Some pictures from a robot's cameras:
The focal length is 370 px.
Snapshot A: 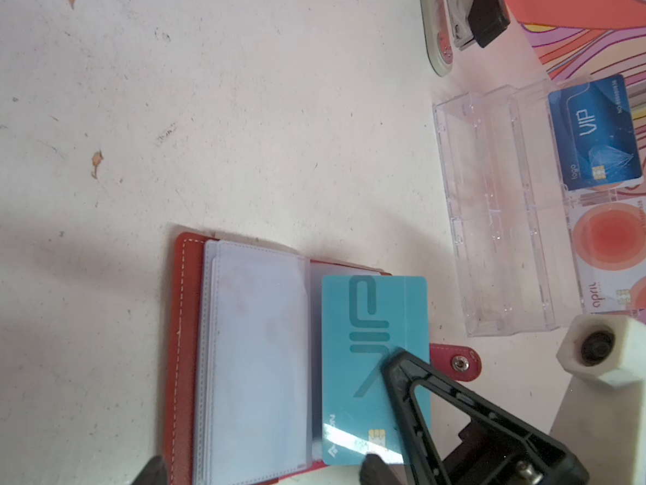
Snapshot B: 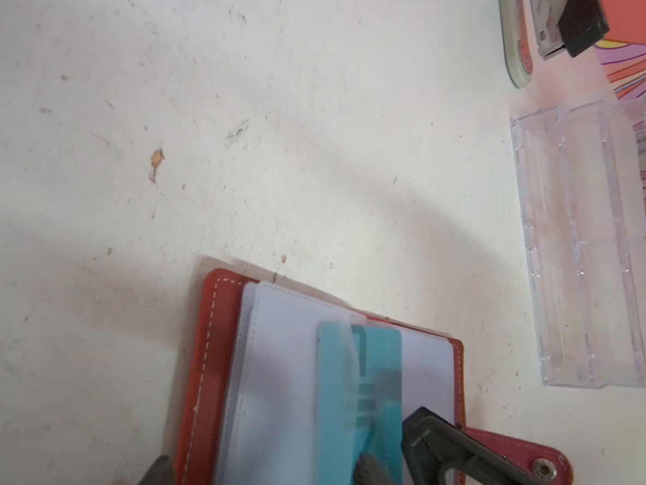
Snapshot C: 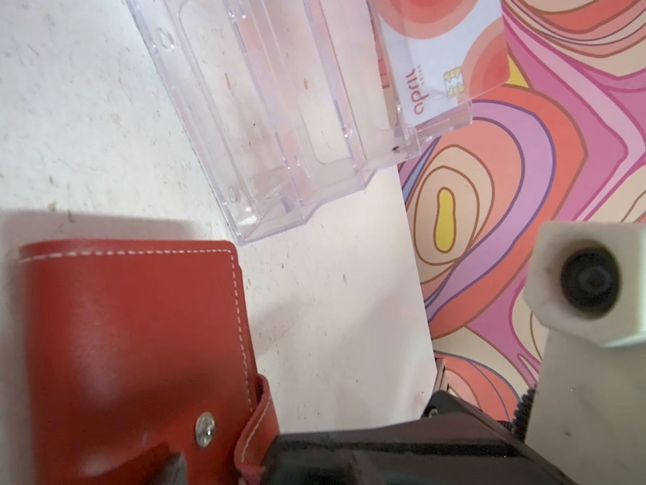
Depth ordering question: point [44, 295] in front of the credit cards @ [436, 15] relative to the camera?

yes

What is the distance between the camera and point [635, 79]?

roughly 54.0 cm

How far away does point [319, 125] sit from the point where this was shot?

roughly 16.2 cm

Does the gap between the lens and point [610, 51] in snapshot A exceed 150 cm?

no

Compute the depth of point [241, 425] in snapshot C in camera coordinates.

roughly 11.1 cm

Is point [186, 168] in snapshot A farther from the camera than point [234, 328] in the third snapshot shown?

yes

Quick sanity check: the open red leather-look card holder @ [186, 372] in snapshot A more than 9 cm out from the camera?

yes

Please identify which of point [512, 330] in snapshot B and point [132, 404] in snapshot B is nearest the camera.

point [132, 404] in snapshot B

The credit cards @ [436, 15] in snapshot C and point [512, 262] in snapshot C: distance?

roughly 49.7 cm

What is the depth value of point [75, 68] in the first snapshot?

roughly 13.4 cm

